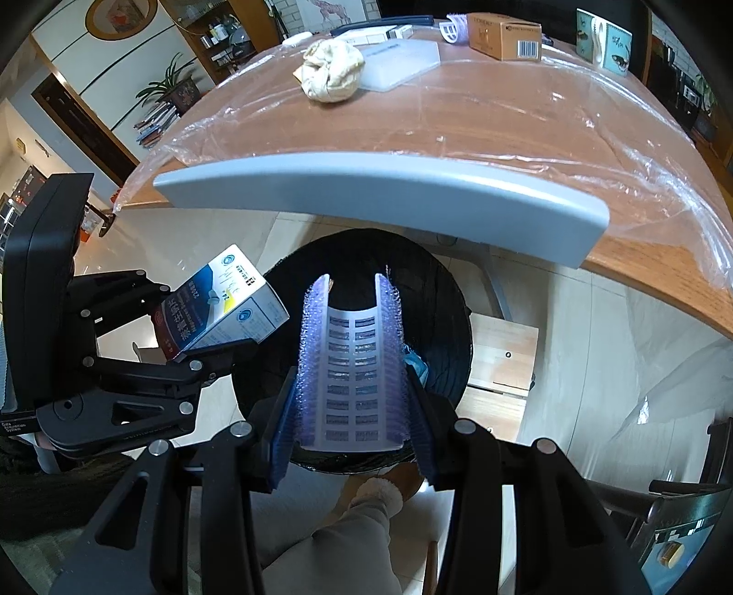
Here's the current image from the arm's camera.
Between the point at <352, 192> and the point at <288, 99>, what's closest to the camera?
The point at <352, 192>
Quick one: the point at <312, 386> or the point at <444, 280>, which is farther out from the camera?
The point at <444, 280>
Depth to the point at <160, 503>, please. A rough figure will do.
Approx. 42 mm
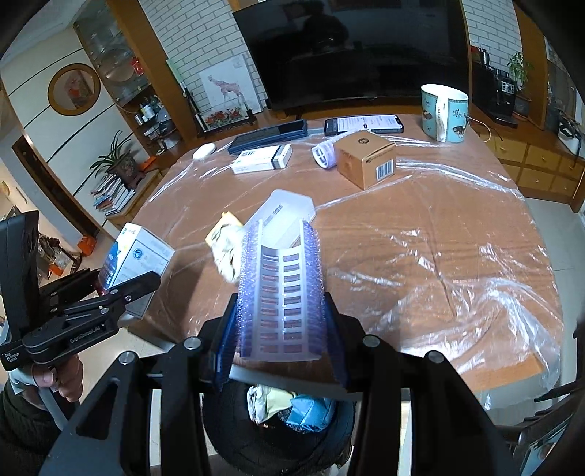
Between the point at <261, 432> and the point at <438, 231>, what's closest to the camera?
The point at <438, 231>
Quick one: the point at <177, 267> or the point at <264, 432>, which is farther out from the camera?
The point at <264, 432>
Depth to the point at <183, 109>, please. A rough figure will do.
Approx. 1471 mm
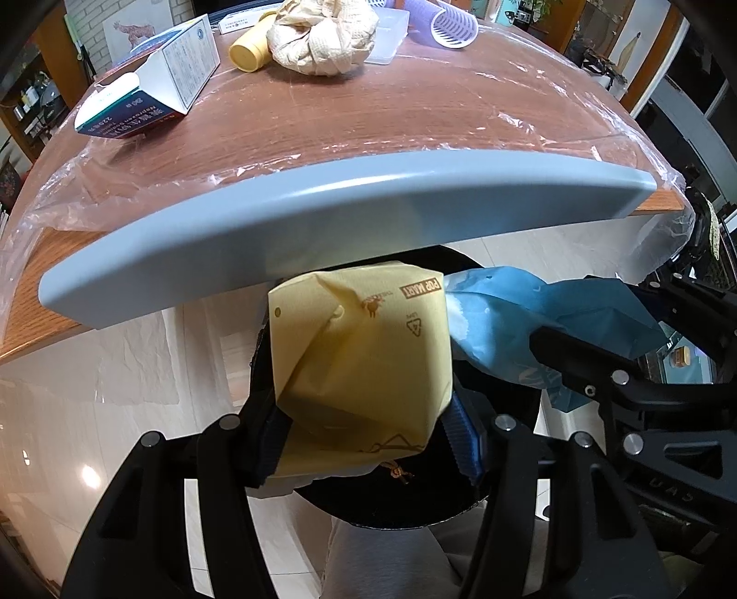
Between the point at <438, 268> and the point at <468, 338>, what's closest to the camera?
The point at <468, 338>
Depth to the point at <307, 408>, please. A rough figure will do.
Approx. 81 mm
